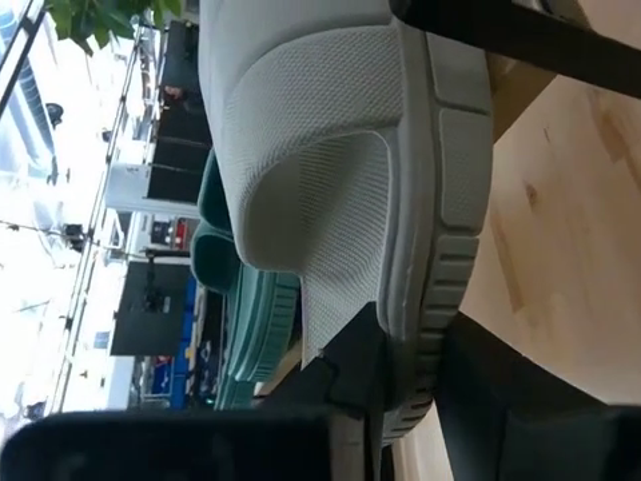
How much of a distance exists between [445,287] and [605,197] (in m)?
0.225

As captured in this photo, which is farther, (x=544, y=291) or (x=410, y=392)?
(x=544, y=291)

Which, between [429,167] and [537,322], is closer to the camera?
[429,167]

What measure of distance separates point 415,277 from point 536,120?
11.57 inches

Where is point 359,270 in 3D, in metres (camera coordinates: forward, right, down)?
(0.117, 0.011, 0.008)

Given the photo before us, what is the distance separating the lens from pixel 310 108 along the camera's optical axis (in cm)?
9.3

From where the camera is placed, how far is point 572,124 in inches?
11.02

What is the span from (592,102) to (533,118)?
0.174 ft

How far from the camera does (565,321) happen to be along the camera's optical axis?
26.2 centimetres

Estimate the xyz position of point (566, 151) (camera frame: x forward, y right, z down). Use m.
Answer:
(0.282, 0.170, -0.061)

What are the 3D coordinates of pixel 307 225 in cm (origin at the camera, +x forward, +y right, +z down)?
(13.2, -0.3, -0.5)

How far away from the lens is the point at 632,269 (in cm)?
22.4

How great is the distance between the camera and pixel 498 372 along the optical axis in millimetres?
66

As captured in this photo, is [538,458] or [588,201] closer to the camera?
[538,458]

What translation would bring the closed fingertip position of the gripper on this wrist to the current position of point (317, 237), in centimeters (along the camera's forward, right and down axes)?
(2.3, -2.2, -2.1)

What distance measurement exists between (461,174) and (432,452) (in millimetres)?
375

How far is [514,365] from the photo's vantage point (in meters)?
0.068

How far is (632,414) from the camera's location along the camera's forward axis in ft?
0.109

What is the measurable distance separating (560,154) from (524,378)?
274 mm

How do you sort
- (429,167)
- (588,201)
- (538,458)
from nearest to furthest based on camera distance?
(538,458)
(429,167)
(588,201)

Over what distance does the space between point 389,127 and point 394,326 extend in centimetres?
3.9

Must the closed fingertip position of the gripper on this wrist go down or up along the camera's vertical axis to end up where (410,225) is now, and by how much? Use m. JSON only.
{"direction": "up", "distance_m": 0.023}

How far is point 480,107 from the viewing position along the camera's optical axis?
83 millimetres

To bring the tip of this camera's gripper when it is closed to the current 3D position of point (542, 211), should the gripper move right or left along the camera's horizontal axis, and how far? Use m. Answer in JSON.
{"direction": "right", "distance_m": 0.138}

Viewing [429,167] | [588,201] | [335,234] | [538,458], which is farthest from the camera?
[588,201]

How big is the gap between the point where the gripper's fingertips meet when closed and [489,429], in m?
0.046

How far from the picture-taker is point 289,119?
0.096m
